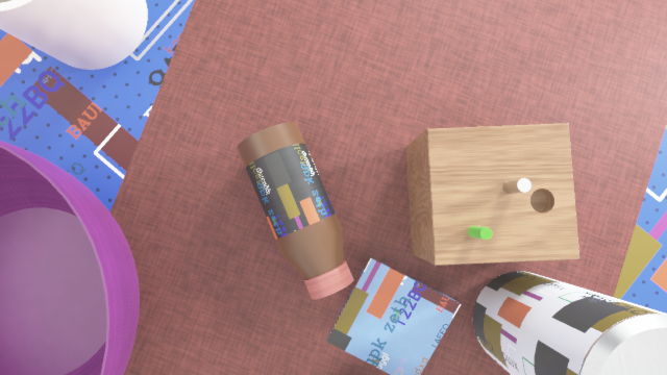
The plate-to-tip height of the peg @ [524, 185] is 1.7 cm.
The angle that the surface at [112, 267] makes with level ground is 88 degrees.
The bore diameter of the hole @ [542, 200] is 1.4 cm.
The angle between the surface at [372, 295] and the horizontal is 11 degrees.
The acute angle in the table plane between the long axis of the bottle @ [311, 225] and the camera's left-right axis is 67 degrees.
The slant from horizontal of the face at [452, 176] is 0 degrees.
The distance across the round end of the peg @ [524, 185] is 0.7 cm.
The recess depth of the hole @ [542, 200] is 0.8 cm.
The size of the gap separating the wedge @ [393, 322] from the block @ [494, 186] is 1.5 cm.
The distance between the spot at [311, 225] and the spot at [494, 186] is 10.8 cm.
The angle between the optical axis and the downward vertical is 4 degrees.
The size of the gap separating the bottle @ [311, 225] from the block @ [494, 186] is 4.5 cm.
